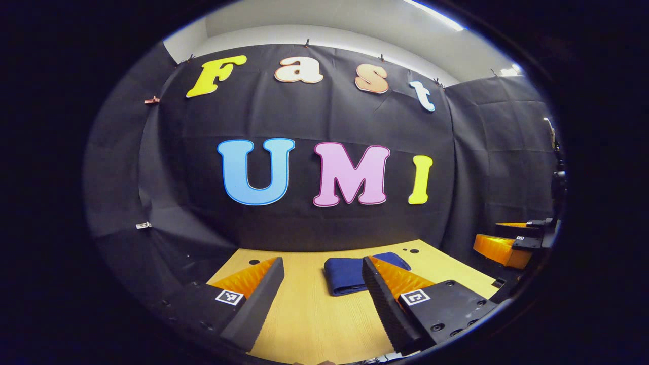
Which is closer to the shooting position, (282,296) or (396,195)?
(282,296)

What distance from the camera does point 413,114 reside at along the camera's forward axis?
2.541 feet

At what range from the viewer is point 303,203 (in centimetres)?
75.5

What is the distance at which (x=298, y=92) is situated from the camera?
25.62 inches

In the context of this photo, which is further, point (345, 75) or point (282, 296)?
point (345, 75)

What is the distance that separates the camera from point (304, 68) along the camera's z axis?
0.641 metres

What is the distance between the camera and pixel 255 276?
0.336 ft

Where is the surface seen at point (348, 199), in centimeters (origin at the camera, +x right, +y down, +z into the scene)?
(11.8, 7.8, 77.3)

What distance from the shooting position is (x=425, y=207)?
2.898 ft

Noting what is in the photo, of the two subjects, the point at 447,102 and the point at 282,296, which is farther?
the point at 447,102

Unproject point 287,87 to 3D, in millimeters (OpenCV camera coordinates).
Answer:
(-176, -540, 637)

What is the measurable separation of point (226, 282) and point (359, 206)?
766 millimetres

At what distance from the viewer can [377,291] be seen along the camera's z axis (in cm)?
8.8

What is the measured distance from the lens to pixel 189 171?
2.018ft

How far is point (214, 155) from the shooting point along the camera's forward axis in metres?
0.628

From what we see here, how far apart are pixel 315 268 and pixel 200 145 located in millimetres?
887

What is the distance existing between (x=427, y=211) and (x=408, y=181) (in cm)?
29.7

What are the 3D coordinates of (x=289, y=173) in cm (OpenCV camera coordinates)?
(-15.1, -6.2, 71.3)

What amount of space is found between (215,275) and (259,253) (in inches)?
12.80

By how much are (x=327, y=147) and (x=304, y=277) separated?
68.0 cm

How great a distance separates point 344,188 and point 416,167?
1.504 feet
